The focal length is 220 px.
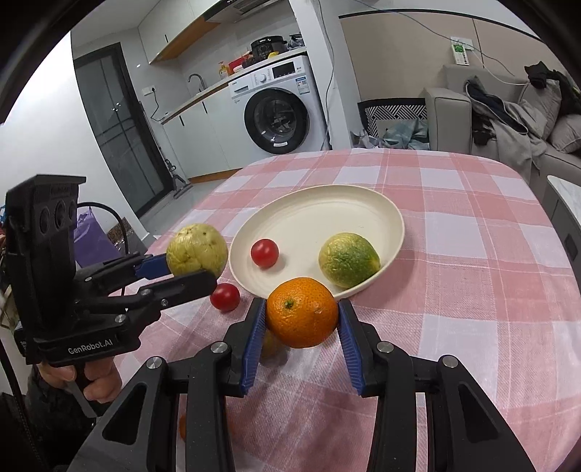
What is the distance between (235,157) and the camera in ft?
5.78

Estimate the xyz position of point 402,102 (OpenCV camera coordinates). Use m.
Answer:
(0.765, -1.125, 1.273)

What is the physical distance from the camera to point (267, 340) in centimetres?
16.1

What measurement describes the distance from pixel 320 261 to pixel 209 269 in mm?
92

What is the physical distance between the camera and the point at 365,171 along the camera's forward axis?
376 millimetres

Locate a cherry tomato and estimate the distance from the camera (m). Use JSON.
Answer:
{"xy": [264, 253], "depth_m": 0.236}

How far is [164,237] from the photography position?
15.89 inches

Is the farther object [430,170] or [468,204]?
[430,170]

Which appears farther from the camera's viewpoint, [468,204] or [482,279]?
[468,204]

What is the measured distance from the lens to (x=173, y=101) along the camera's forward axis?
1797 mm

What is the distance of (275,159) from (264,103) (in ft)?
3.35

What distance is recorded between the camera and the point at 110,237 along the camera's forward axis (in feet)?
3.60

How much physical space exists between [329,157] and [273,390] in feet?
1.55

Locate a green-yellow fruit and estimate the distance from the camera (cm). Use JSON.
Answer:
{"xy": [349, 259], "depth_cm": 17.2}

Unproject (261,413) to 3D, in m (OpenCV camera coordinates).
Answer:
(-0.031, 0.123, 0.135)

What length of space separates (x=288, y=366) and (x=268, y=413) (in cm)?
4.3

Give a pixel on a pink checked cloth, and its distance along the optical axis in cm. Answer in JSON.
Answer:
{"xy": [472, 290], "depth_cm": 15.8}

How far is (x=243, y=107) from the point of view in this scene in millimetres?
1284

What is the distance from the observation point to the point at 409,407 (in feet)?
0.16

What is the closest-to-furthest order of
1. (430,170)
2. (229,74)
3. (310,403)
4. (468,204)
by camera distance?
(310,403) < (468,204) < (430,170) < (229,74)
